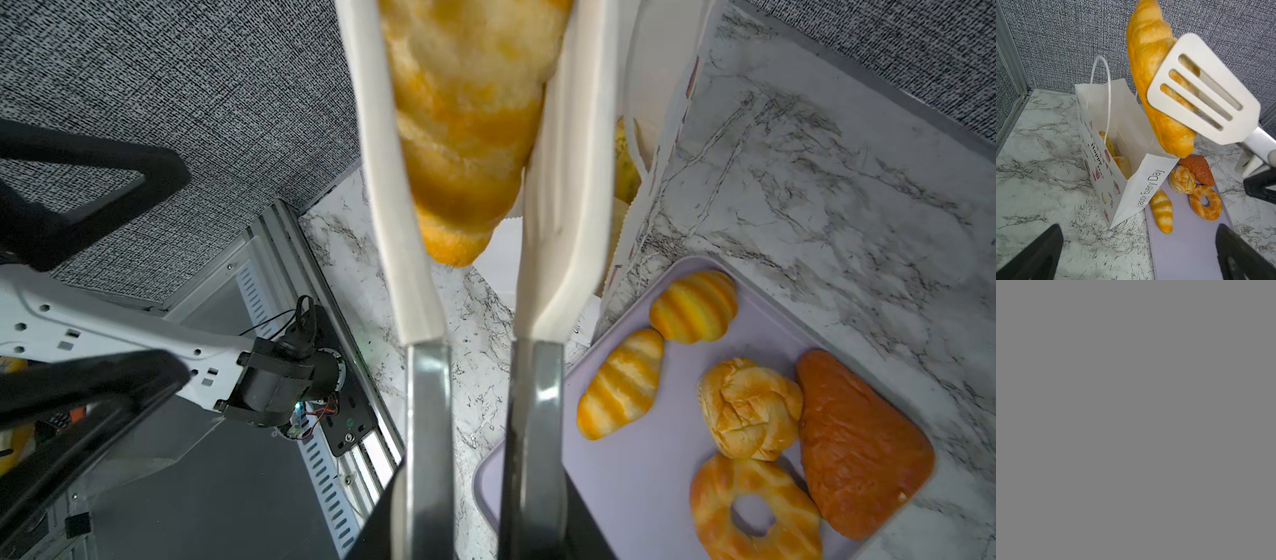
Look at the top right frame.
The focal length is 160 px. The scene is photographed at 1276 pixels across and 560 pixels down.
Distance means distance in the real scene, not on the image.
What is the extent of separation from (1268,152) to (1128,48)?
0.475ft

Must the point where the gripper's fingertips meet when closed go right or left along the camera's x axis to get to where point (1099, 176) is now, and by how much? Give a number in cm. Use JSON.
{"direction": "left", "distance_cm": 7.5}

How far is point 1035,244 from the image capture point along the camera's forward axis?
7.3cm

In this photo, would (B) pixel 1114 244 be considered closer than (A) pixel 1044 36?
Yes

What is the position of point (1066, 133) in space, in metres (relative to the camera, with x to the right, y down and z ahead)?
(-0.247, -0.019, 0.558)

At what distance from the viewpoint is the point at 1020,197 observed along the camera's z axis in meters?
0.417

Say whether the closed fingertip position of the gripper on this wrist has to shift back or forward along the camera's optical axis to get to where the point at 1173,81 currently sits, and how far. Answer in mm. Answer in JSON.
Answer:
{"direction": "forward", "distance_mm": 31}

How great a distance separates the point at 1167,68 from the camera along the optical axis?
0.121m

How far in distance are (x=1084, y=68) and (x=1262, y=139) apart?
0.663 m

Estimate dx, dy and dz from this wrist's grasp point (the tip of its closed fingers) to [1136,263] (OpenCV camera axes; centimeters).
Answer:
(0.0, 23.4, 28.9)

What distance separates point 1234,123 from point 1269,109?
953 mm

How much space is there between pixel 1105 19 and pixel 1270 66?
684 mm

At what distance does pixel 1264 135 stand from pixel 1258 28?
0.650m

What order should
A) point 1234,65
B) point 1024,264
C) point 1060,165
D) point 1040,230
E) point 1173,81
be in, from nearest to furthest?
point 1024,264
point 1173,81
point 1040,230
point 1060,165
point 1234,65

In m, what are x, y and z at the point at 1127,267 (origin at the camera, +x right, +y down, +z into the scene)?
(-0.020, 0.291, 0.374)

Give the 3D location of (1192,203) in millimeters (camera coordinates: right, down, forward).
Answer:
(176, 187, 482)

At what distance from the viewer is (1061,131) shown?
560 millimetres

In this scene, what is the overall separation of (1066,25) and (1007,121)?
39.4 cm

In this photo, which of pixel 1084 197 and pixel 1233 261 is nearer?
pixel 1233 261

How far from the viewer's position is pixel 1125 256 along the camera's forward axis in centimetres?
38.6

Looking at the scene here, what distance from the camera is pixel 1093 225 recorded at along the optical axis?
0.412 metres

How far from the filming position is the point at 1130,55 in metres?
0.138

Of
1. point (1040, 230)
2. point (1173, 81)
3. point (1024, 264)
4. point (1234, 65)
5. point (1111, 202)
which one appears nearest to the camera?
point (1024, 264)

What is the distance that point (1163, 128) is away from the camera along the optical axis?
14.2cm

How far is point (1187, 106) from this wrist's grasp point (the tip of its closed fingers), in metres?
0.099

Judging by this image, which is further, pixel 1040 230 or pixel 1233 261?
pixel 1040 230

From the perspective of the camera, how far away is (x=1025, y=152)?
1.612 ft
